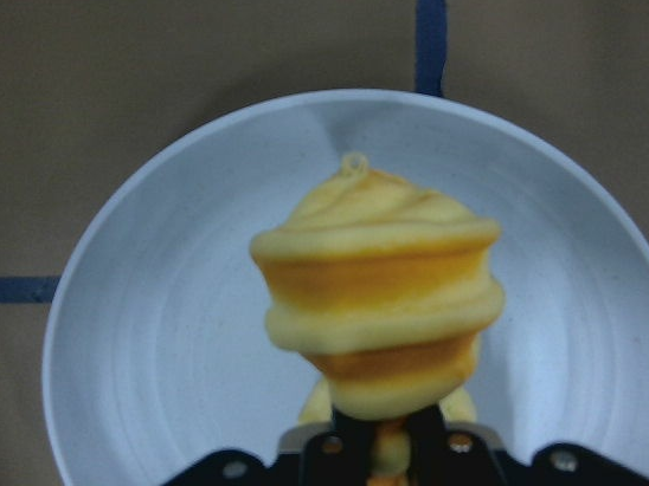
**what's the forward distance to the plate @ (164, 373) from the fingertips along the gripper's axis
Roughly is fine. Don't use digits.**
Three centimetres.

**Lateral offset, tool tip to the plate? Roughly is fine. Don't use digits.**
Left: seven centimetres.

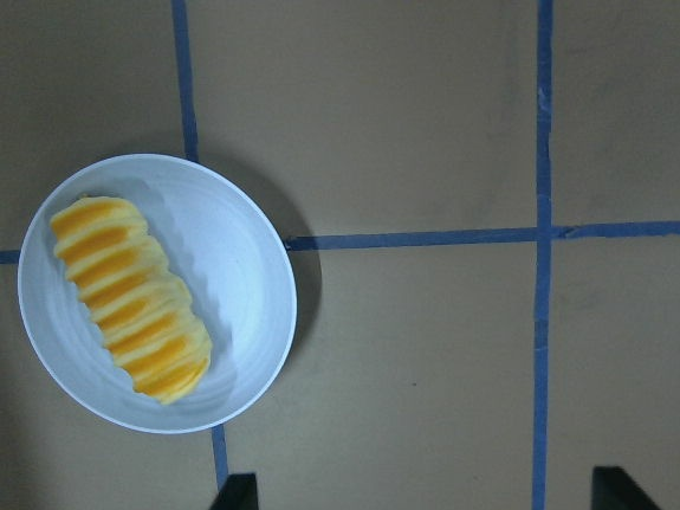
**what's the forward distance to the bread from the fingertips along the gripper's axis
Roughly is fine. Don't use digits.**
Twenty-one centimetres.

**Lateral offset, tool tip to the bread? Roughly is fine. Don't use digits.**
Left: eighteen centimetres.

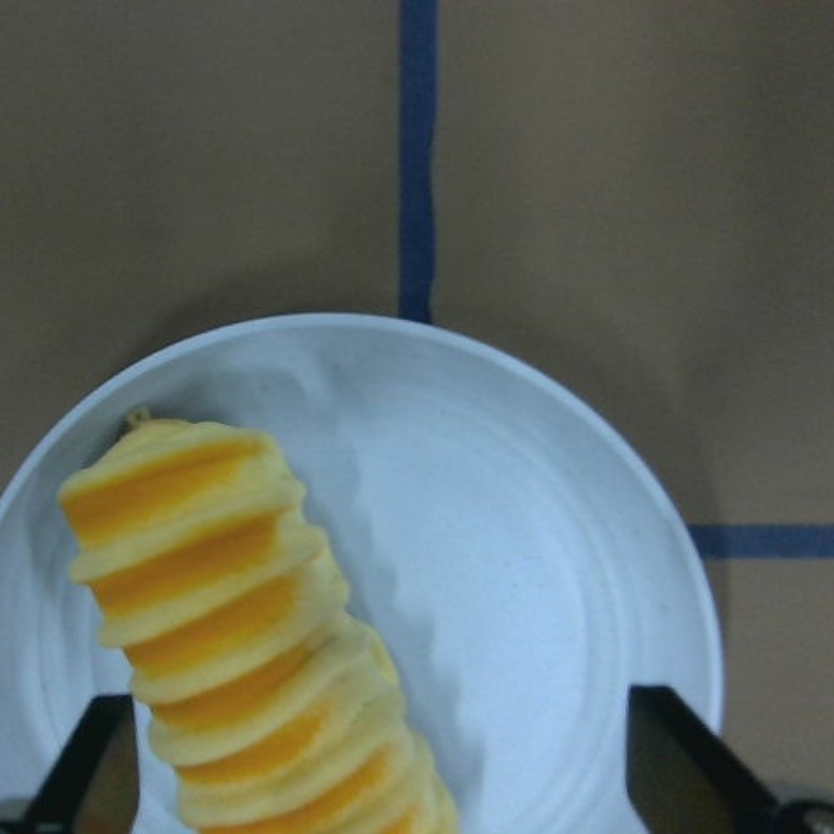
**what's the forward distance to the plate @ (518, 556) from the fingertips along the gripper's axis
Roughly is fine. Don't use digits.**
Six centimetres.

**Lateral offset, tool tip to the plate? Roughly is fine. Don't use digits.**
Right: four centimetres.

